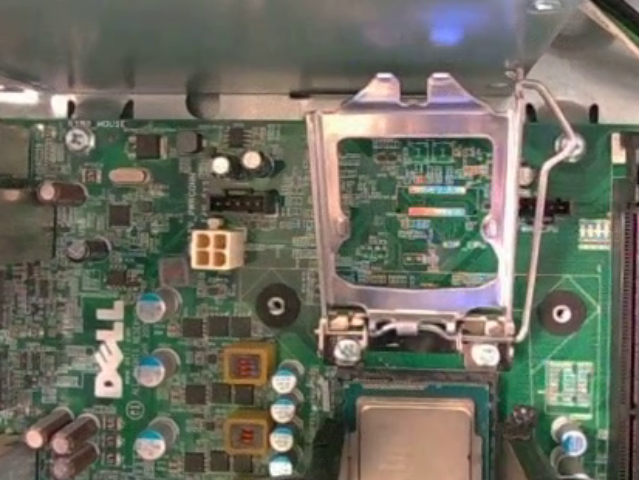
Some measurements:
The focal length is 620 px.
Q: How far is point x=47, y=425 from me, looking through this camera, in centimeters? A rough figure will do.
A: roughly 17cm
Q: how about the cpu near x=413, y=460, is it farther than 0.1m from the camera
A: yes
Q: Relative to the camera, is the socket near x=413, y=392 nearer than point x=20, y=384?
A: yes
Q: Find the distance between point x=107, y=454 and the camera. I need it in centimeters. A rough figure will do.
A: roughly 18cm
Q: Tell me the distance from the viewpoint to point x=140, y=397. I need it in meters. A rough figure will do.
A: roughly 0.18m
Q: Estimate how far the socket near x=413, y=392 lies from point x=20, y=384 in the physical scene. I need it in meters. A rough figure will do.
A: roughly 0.11m
